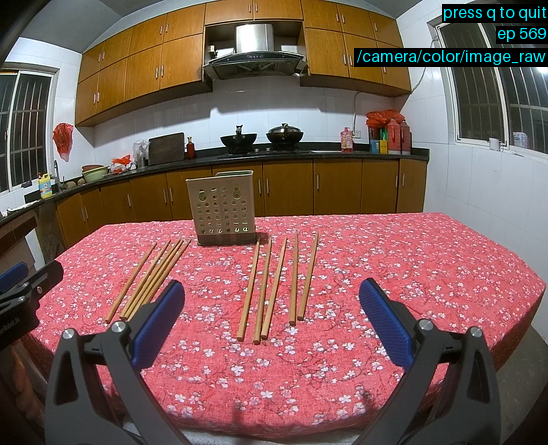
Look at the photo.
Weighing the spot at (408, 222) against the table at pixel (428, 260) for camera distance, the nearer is the table at pixel (428, 260).
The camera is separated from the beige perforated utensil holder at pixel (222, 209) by 412 mm.
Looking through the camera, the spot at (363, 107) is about 1901 mm away.
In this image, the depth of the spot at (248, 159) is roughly 1483 mm.
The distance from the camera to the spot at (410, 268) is 302 mm.
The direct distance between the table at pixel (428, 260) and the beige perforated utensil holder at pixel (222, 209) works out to 420 mm.
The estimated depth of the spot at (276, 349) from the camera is 192 mm.
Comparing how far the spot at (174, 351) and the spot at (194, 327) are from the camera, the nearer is the spot at (174, 351).
